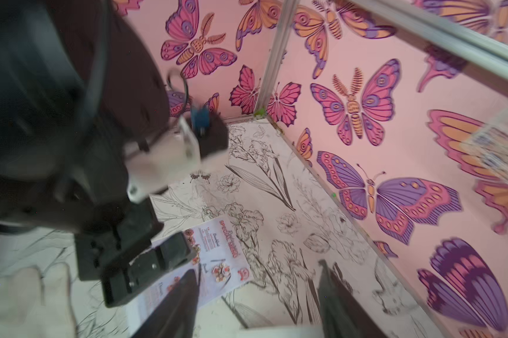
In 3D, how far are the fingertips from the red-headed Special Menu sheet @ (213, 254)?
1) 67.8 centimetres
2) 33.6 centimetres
2
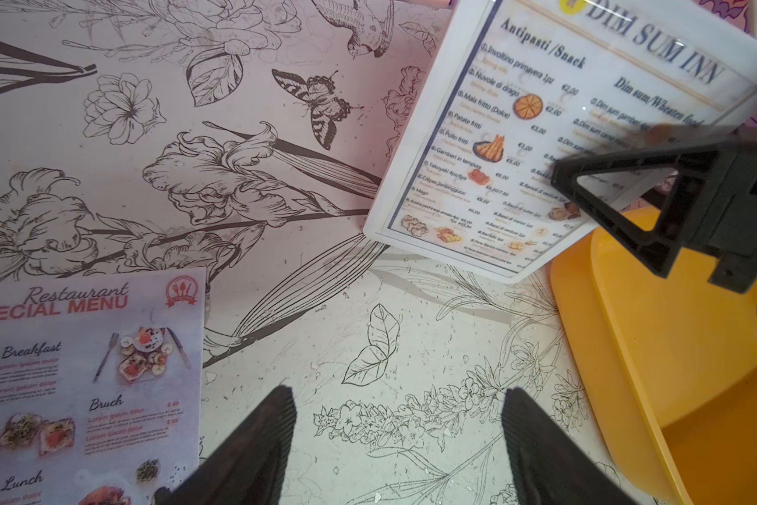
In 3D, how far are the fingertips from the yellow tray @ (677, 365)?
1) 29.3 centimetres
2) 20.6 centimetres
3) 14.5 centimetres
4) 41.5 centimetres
4
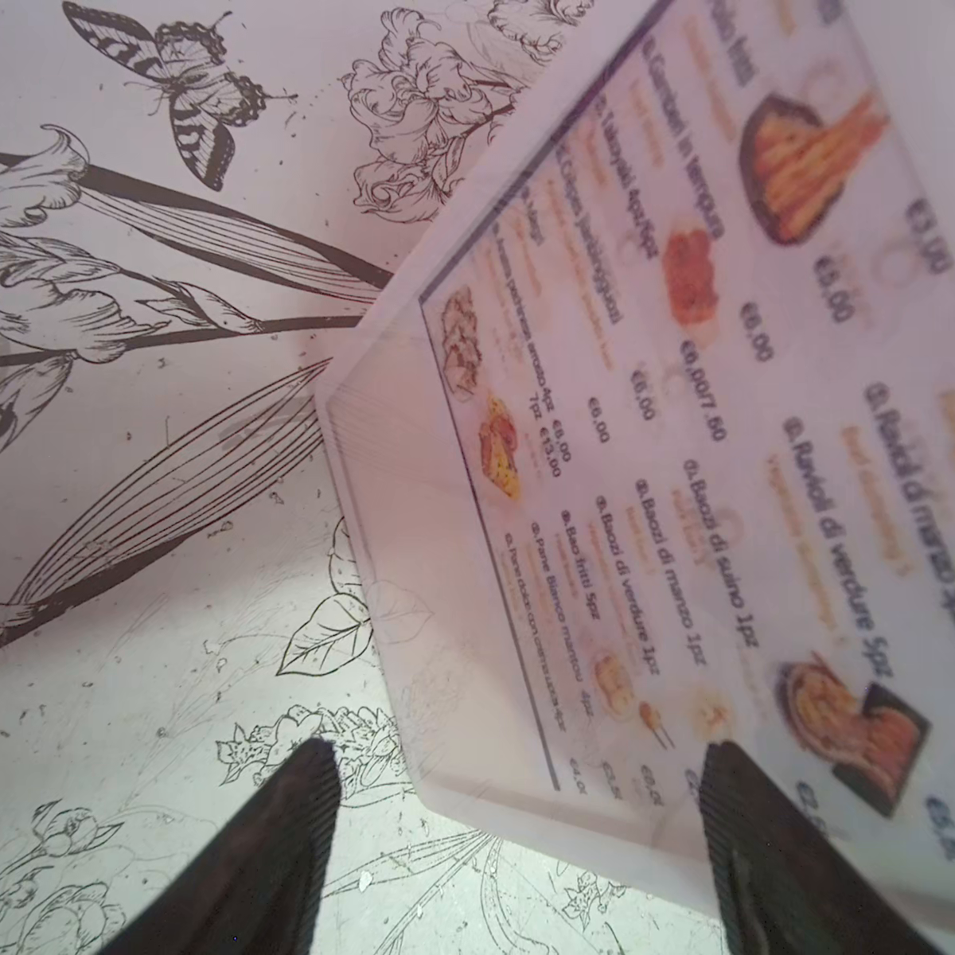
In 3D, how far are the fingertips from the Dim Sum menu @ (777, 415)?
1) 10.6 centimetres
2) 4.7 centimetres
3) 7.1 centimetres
3
